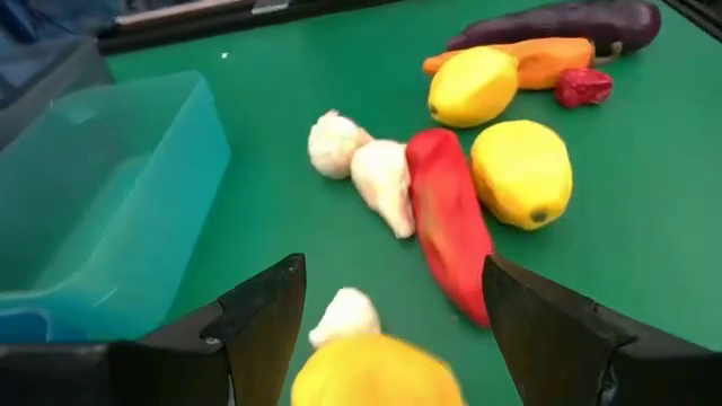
If the robot picked up the small white garlic at pixel <336, 137> and carried it over to the red pepper at pixel <452, 231>, would it move up or down in the image?
A: up
B: down
B: down
With fingertips that can travel 61 mm in a straight line, would the gripper fail to reach the yellow lemon at pixel <520, 157>?
A: Yes
B: No
A: Yes
Is the red pepper at pixel <452, 231> on the right-hand or left-hand side of the small white garlic at pixel <336, 137> in this picture?
A: left
B: right
B: right
